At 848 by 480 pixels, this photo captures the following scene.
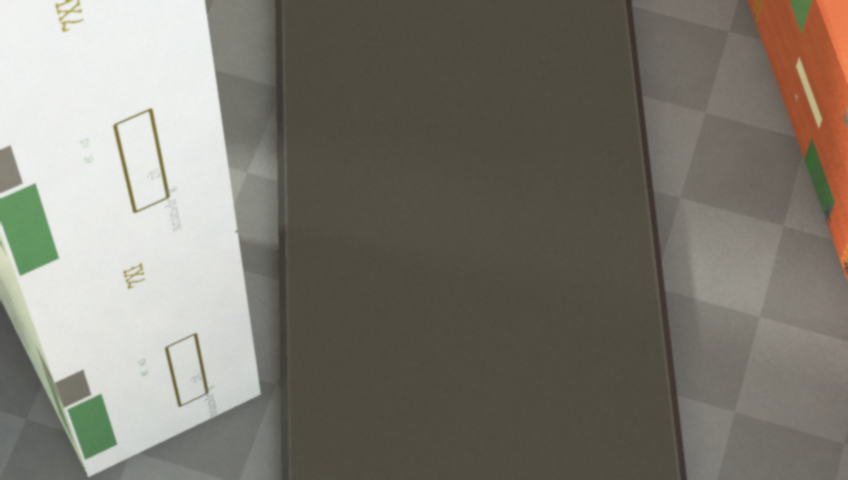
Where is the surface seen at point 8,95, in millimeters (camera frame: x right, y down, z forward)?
(-56, -20, 271)

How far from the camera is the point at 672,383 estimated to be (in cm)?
38.7

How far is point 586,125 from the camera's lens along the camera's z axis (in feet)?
1.357

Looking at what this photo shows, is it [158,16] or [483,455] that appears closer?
[158,16]

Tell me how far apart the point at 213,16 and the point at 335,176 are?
0.053 m

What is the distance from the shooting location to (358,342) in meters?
0.389

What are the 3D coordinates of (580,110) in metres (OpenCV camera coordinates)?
(0.032, -0.027, 0.415)

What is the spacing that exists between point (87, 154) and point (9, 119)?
0.019 meters

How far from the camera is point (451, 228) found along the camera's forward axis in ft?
1.318

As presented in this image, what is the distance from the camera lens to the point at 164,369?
36.2 centimetres

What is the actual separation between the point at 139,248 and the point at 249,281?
0.273 ft

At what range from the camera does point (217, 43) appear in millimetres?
432

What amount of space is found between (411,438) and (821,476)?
0.080 meters

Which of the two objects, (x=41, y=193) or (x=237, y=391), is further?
(x=237, y=391)

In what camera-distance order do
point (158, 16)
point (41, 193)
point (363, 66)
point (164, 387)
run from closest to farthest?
point (158, 16)
point (41, 193)
point (164, 387)
point (363, 66)

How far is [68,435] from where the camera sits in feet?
1.263

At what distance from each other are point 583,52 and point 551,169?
30mm

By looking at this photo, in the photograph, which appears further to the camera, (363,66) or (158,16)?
(363,66)

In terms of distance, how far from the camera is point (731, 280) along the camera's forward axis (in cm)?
40.6

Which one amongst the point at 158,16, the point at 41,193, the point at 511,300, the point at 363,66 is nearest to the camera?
the point at 158,16

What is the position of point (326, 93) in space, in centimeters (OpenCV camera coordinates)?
(-2.0, -3.0, 41.7)

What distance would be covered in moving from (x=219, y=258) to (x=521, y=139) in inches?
3.72

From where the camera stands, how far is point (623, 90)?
418 millimetres
